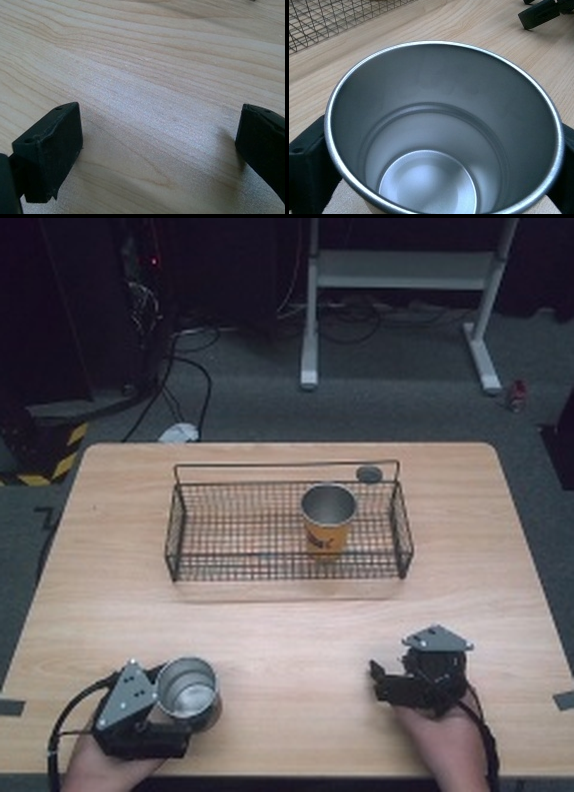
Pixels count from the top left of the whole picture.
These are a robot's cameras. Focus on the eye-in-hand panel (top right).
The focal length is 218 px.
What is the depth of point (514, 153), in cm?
8.5
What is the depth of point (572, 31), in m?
0.278
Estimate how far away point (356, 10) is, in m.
0.302
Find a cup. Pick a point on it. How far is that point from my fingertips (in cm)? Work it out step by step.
Where the fingertips would meet: at (430, 123), depth ≈ 11.4 cm
Cup: at (443, 134), depth ≈ 11.7 cm
Ahead = object depth − fingertip depth = 11.7 − 11.4 = 0.3 cm
Right of the fingertips ≈ 0.7 cm
Down from the fingertips ≈ 0.6 cm
Straight-line distance = √(ahead² + right² + down²) = √(0.3² + 0.7² + 0.6²) = 1.0 cm
